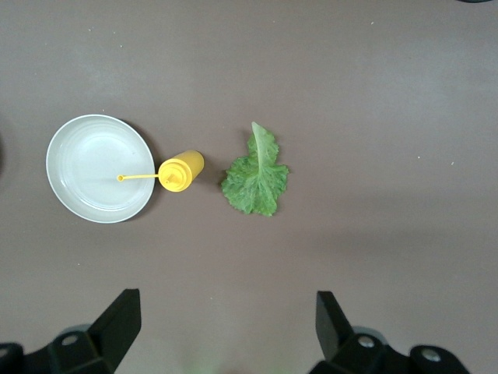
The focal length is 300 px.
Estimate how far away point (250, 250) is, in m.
0.59
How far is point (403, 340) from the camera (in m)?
0.63
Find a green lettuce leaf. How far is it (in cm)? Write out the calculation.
Location: (253, 186)
Edges: (240, 210), (276, 143)
Apparent size = √((276 - 240)² + (210 - 143)²) = 76 px
True size ≈ 14.0 cm
Distance = focal length · true size / apparent size = 300 · 14.0 / 76 = 55.3 cm
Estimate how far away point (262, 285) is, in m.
0.61
